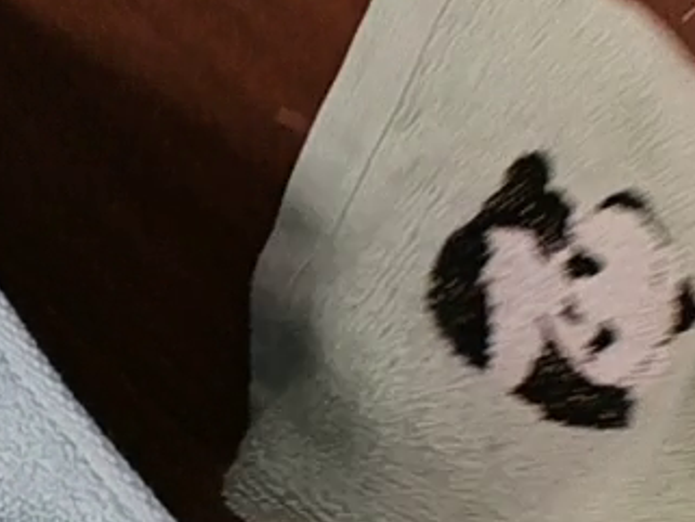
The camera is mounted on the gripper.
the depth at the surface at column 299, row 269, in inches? It's roughly 6 in from the lens.
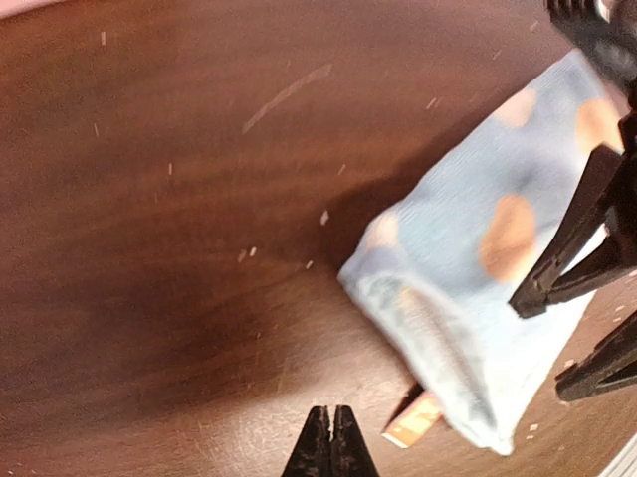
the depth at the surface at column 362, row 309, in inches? It's roughly 6 in from the lens.
